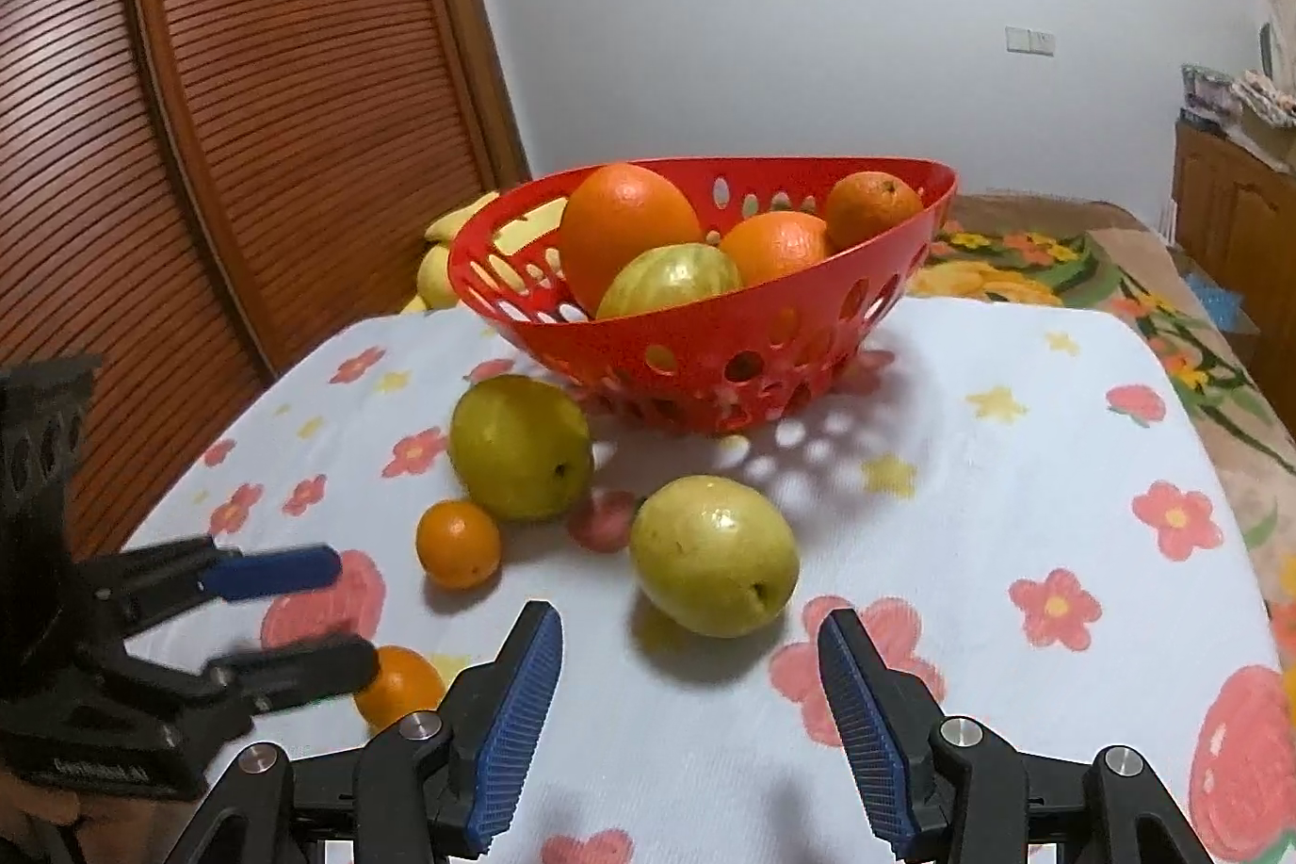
Q1. Calculate the distance from the red basket at (826, 311) to the smaller green fruit at (712, 553).
A1. 3 inches.

Q2. Would the smaller green fruit at (712, 553) go between two walls 1 inch apart? Reply YES or NO.
A2. NO.

Q3. distance between the large green fruit at (518, 448) and the white flowered cloth at (1033, 500)?
A3. 8 inches.

Q4. I need to know which of the smaller green fruit at (712, 553) and the red basket is farther from the camera.
A4. The red basket.

